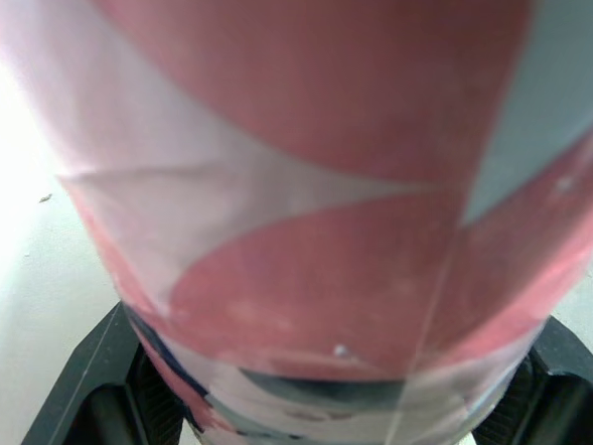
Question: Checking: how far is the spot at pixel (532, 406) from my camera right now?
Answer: 0.065 metres

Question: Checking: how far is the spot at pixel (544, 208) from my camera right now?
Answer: 0.068 metres

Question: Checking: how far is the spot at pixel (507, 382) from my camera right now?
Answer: 0.066 metres

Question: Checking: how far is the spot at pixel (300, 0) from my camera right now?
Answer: 0.041 metres

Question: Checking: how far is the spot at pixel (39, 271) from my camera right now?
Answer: 0.117 metres

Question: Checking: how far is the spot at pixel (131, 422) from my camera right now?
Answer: 0.065 metres

